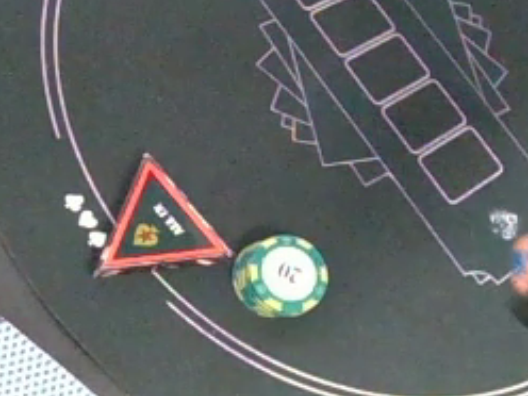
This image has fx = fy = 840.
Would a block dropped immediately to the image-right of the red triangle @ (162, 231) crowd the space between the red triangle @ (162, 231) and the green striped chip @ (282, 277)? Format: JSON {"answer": "yes"}
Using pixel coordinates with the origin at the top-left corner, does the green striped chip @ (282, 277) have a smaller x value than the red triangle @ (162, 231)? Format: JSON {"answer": "no"}
